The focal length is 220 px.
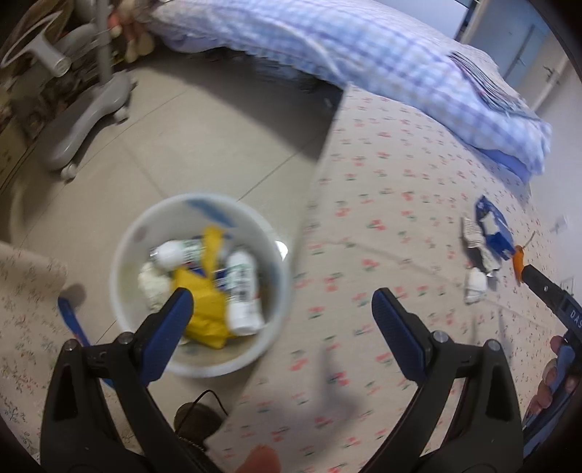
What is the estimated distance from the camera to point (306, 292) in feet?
0.642

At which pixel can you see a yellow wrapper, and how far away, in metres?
(203, 309), 0.222 metres

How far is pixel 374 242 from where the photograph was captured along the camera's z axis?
0.706 ft

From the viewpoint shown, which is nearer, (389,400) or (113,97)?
(389,400)

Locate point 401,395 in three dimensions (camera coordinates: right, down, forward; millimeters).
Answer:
(116, 162, 150)

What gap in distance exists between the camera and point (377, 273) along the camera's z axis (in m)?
0.201

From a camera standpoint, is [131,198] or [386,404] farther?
[131,198]

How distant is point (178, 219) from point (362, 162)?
0.772 ft

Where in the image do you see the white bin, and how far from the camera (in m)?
[146, 225], 0.213 m

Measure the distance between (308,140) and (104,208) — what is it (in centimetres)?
69.3

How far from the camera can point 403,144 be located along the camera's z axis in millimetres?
278

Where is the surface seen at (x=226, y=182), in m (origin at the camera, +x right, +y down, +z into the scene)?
(-0.155, -0.129, 0.599)

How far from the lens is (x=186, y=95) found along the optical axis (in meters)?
0.750

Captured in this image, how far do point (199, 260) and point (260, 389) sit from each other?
14.8cm

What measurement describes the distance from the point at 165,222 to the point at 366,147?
10.65 inches

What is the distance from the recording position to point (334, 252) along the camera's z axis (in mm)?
212

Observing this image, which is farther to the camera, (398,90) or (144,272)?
(398,90)

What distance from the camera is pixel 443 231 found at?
226 mm

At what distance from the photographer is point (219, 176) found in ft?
1.985
